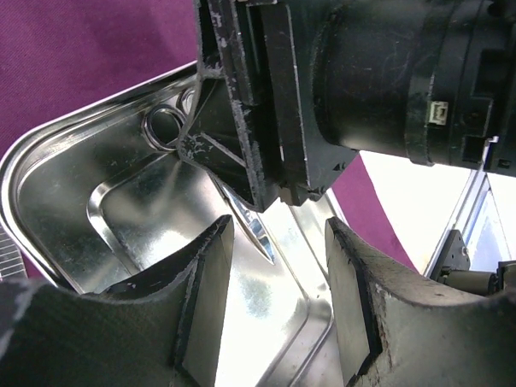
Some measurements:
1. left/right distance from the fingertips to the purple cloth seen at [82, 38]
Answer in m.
left 0.105 m
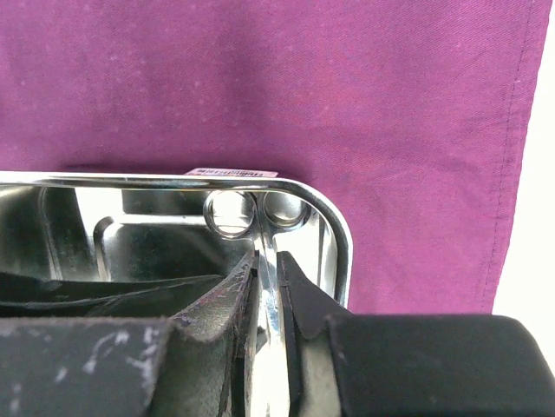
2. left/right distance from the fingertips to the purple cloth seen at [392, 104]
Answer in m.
right 0.055 m
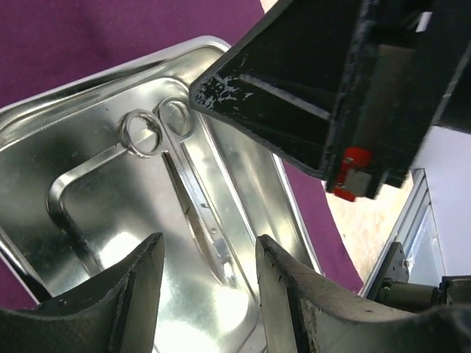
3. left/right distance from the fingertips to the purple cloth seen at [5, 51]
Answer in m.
left 0.094 m
